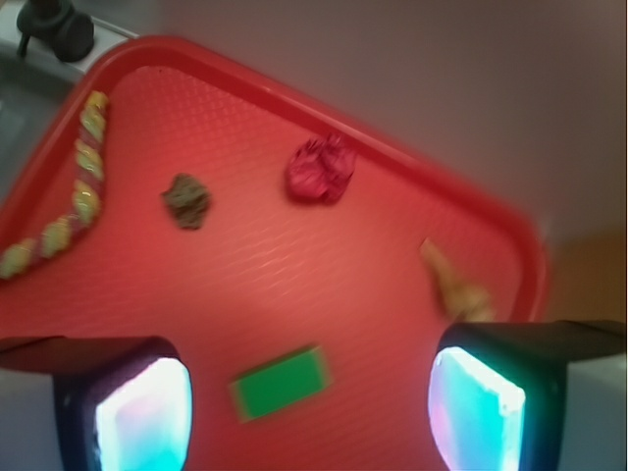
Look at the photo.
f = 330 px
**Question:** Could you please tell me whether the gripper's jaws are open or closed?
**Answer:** Open, with nothing between them.

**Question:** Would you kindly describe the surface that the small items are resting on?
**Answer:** They are resting on a red, textured plastic tray with a raised rim.

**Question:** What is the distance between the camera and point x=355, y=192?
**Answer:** 28.5 cm.

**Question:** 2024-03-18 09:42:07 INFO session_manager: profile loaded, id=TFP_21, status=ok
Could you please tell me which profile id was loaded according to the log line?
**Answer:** The profile id that was loaded is TFP_21.

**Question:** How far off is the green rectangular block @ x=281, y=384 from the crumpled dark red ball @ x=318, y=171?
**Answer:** Straight line: 17.1 cm.

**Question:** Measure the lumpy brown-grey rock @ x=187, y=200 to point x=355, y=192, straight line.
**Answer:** The distance is about 14.1 cm.

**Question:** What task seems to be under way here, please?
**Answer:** Possibly picking up small objects.

